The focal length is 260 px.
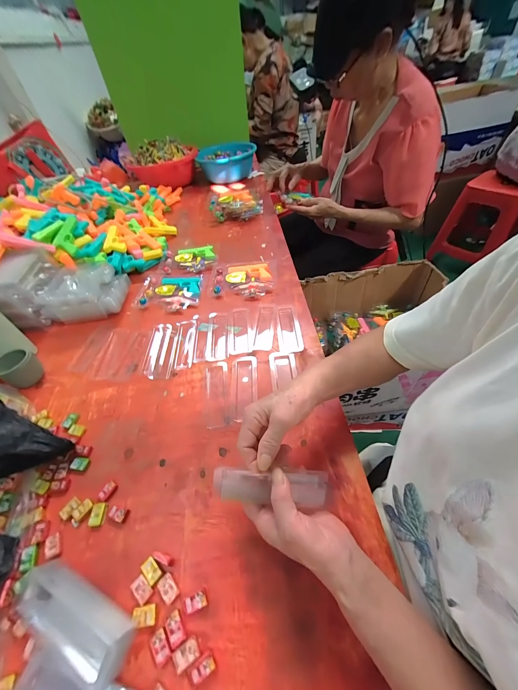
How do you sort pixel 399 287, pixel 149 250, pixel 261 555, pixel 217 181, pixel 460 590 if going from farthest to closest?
pixel 217 181 → pixel 399 287 → pixel 149 250 → pixel 261 555 → pixel 460 590

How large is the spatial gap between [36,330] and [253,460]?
0.650 metres

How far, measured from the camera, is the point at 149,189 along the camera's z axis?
1.105m

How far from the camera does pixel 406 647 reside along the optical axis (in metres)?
0.214

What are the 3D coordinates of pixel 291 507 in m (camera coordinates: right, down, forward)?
(0.033, 0.162, 0.262)

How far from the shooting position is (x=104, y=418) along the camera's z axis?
468 mm

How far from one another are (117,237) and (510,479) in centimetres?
93.2

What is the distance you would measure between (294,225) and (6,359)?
101.2 cm

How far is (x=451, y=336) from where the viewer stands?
292mm

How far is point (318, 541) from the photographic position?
0.249 metres

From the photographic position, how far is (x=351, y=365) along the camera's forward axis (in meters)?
0.363

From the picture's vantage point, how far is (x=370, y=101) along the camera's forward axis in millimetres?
726

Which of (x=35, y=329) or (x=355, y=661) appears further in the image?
(x=35, y=329)

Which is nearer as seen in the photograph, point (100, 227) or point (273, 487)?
point (273, 487)

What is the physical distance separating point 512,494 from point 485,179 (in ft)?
6.005

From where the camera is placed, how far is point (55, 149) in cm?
91.9

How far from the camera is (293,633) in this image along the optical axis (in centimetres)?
27.6

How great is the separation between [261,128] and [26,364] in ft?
5.542

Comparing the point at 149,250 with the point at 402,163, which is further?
the point at 149,250

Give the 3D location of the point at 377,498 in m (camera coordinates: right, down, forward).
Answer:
(0.164, 0.212, 0.362)

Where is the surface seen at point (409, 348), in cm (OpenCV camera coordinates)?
(19.9, 0.5, 34.8)

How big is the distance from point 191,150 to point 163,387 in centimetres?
118.3

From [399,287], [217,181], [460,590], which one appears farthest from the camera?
[217,181]
